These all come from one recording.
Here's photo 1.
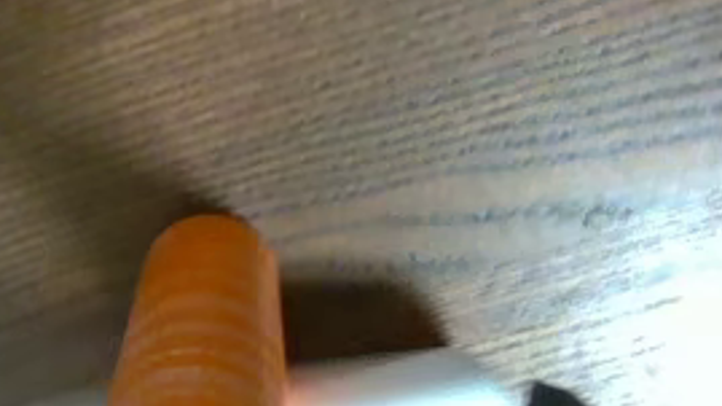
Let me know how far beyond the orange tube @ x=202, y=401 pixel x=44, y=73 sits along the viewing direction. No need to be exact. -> About 51 mm
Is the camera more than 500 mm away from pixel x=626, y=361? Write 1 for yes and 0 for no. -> 0
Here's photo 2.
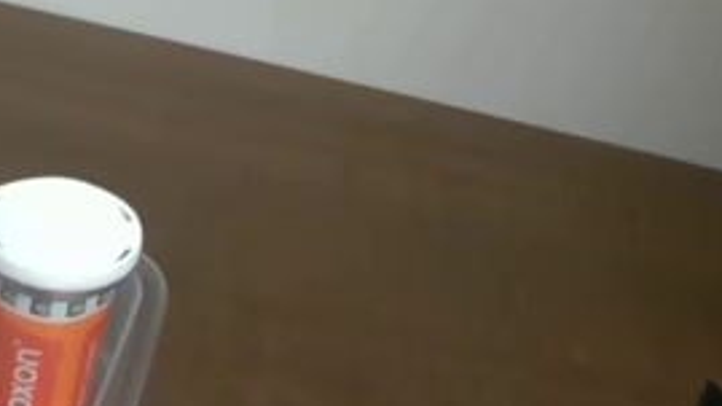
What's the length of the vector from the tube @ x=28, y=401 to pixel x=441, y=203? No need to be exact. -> About 369 mm
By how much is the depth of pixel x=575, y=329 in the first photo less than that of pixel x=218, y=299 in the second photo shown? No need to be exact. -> 195 mm
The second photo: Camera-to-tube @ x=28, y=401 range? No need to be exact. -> About 180 mm
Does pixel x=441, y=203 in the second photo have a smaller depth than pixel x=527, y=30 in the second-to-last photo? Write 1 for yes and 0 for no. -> 0
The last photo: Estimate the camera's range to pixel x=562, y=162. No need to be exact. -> About 626 mm
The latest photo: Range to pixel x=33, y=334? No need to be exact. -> About 170 mm
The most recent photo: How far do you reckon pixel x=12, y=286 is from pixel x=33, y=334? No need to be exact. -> About 13 mm
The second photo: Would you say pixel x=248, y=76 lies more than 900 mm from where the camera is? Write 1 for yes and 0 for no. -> 0
